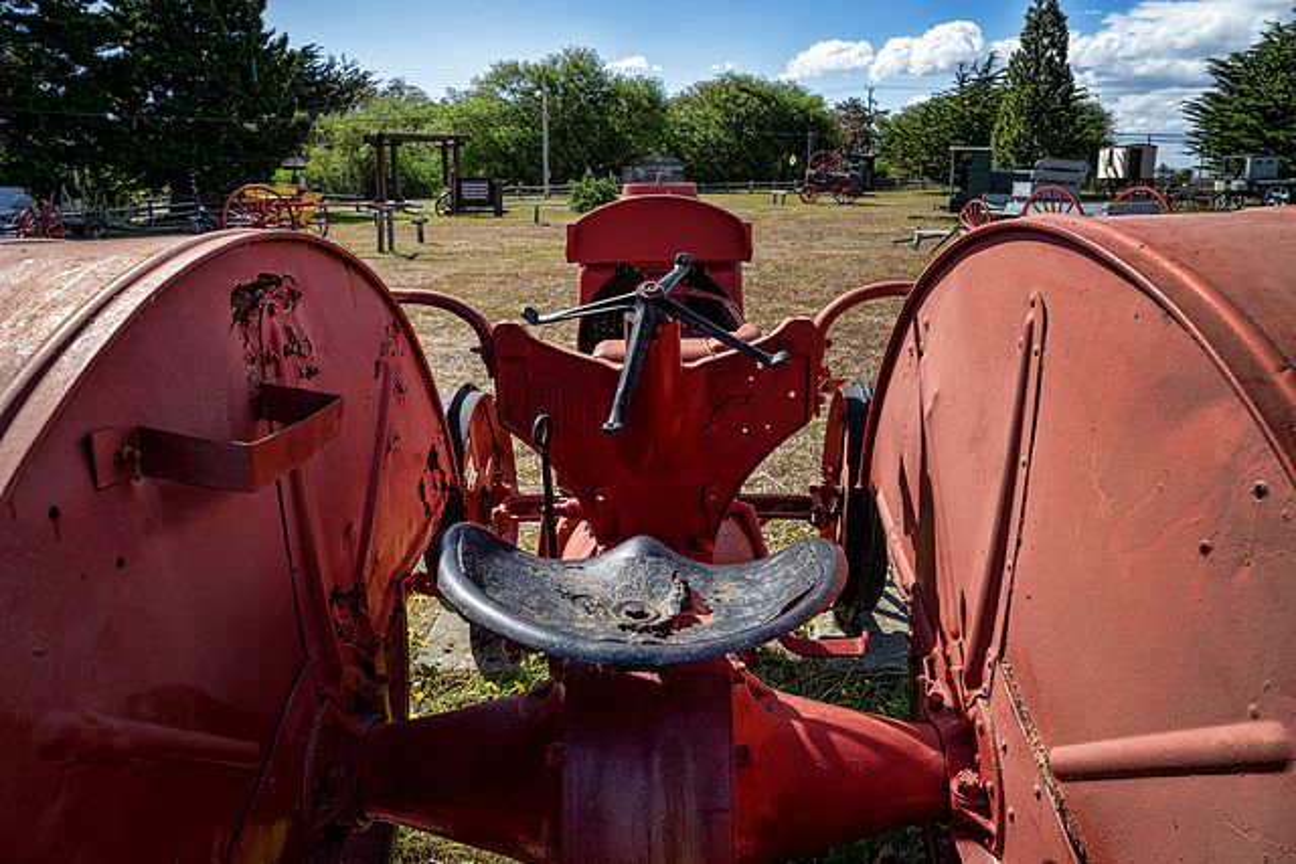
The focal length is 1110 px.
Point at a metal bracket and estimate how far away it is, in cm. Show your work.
Position in the image: (217, 452)
Endpoints: (92, 468), (341, 425)
Span in the image = √((341 − 92)² + (468 − 425)²) = 253 px
True span ≈ 25.1 cm
Distance = focal length × true span ÷ span in the image = 1110 × 25.1 ÷ 253 = 110.1 cm
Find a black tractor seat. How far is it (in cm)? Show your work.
Position in the image: (632, 595)
Endpoints: (438, 587), (827, 603)
Span in the image = √((827 − 438)² + (603 − 587)²) = 389 px
True span ≈ 45.8 cm
Distance = focal length × true span ÷ span in the image = 1110 × 45.8 ÷ 389 = 130.7 cm
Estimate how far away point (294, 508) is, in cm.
139.4
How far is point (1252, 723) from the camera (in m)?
0.95
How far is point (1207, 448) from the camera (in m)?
1.00
